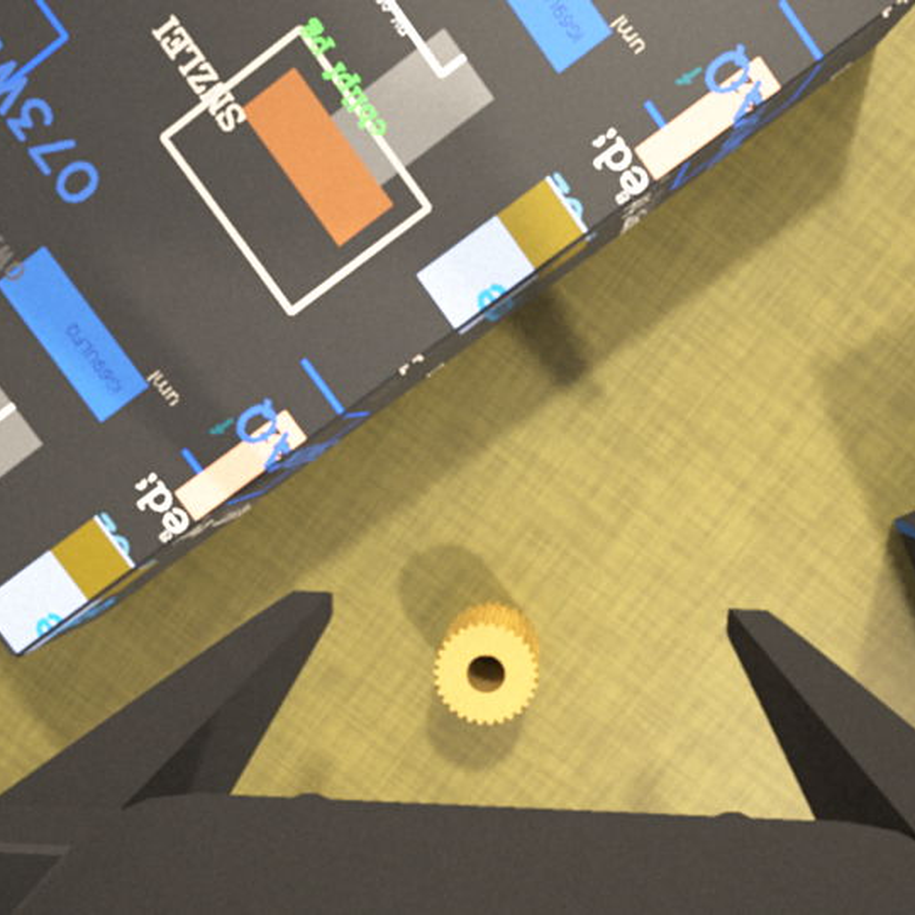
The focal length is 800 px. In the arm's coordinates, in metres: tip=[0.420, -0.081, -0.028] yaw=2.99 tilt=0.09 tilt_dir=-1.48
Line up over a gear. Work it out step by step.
Gear: at (480, 678)
Going straight down, the gripper lands at: (535, 557)
Gap right in the image ≈ -0.012 m
Gap up in the image ≈ -0.028 m
Image right, in the arm's axes = (cos(yaw), sin(yaw)) = (cos(2.99), sin(2.99)) = (-0.989, 0.151)
Image up, in the arm's axes = (-sin(yaw), cos(yaw)) = (-0.151, -0.989)
Move = gap right * image right + gap up * image up = -0.012 * (-0.989, 0.151) + (-0.028) * (-0.151, -0.989) = (0.016, 0.026) m
Goal = tip + move = (0.420, -0.081) + (0.016, 0.026) = (0.436, -0.055) m
Distance to move = sqrt(0.016^2 + 0.026^2) = 0.031 m
Lined up to begin with (within 0.02 m)? 0.031 >= 0.02, so no
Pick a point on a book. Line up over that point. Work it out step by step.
Book: at (266, 238)
Going straight down, the gripper lands at: (535, 557)
Gap right in the image ≈ -0.057 m
Gap up in the image ≈ 0.070 m
Image right, in the arm's axes = (cos(yaw), sin(yaw)) = (cos(2.99), sin(2.99)) = (-0.989, 0.151)
Image up, in the arm's axes = (-sin(yaw), cos(yaw)) = (-0.151, -0.989)
Move = gap right * image right + gap up * image up = -0.057 * (-0.989, 0.151) + 0.070 * (-0.151, -0.989) = (0.046, -0.078) m
Goal = tip + move = (0.420, -0.081) + (0.046, -0.078) = (0.466, -0.159) m
Distance to move = sqrt(0.046^2 + (-0.078)^2) = 0.091 m
Lined up to begin with (within 0.02 m)? 0.091 >= 0.02, so no
